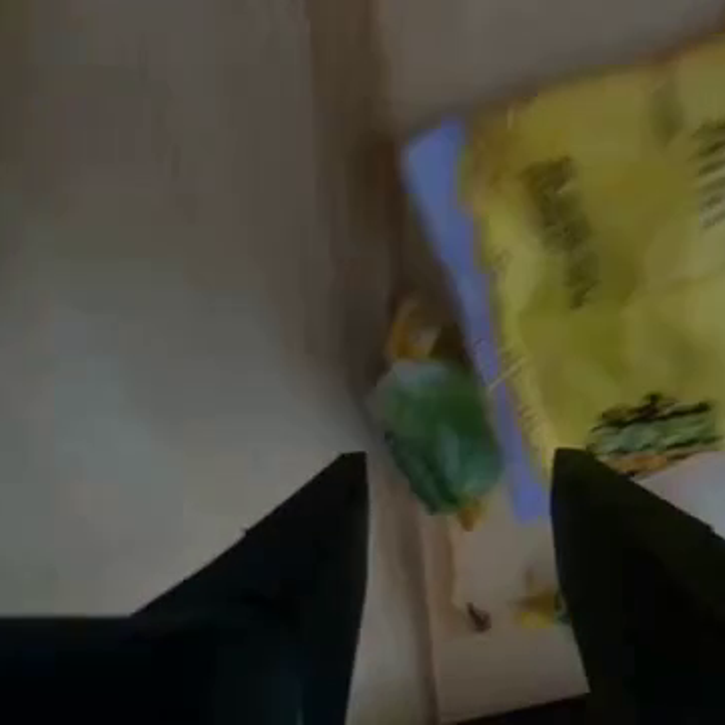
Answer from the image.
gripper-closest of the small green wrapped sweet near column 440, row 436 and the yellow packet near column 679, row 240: small green wrapped sweet
